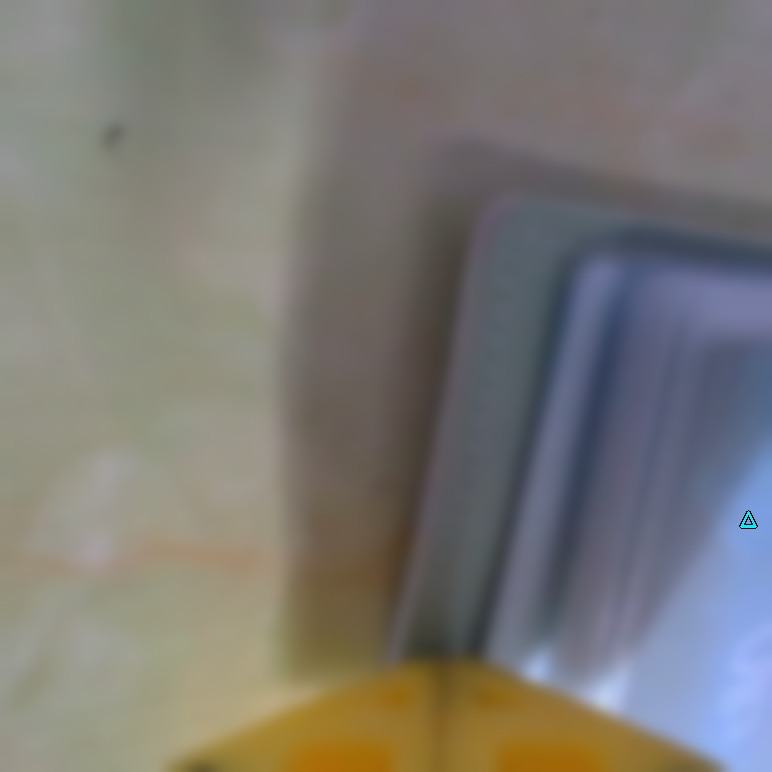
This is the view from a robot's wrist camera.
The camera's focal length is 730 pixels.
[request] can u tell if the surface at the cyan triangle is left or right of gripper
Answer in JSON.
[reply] {"answer": "right"}
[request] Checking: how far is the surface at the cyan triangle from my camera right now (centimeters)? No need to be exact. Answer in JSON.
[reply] {"answer_cm": 10}
